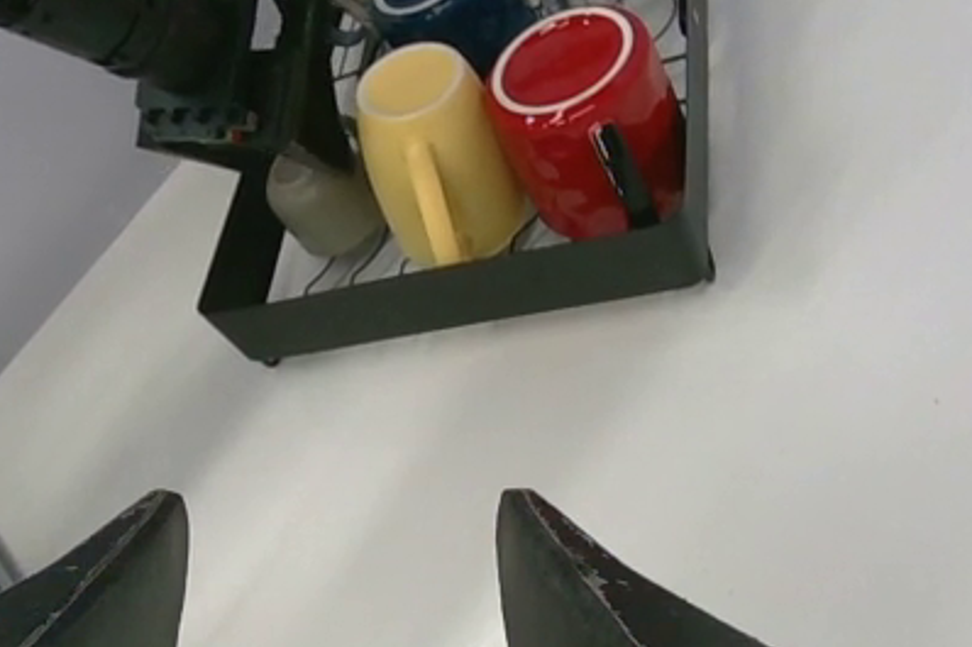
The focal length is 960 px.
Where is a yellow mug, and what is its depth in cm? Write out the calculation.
Pixel: (453, 203)
Edge pixels: (372, 179), (493, 133)
Apparent size = √((493 − 372)² + (179 − 133)²) = 129 px
Actual size ≈ 6.6 cm
Depth = focal length × actual size / apparent size = 960 × 6.6 / 129 = 49.1 cm
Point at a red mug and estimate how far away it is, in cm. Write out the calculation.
Pixel: (584, 101)
Edge pixels: (510, 158), (673, 90)
Apparent size = √((673 − 510)² + (158 − 90)²) = 177 px
Actual size ≈ 8.1 cm
Depth = focal length × actual size / apparent size = 960 × 8.1 / 177 = 43.9 cm
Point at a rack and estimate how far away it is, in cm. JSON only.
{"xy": [262, 321], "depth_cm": 55.2}
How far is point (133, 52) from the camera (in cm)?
43.5
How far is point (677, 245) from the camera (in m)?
0.439
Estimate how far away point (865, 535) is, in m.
0.380
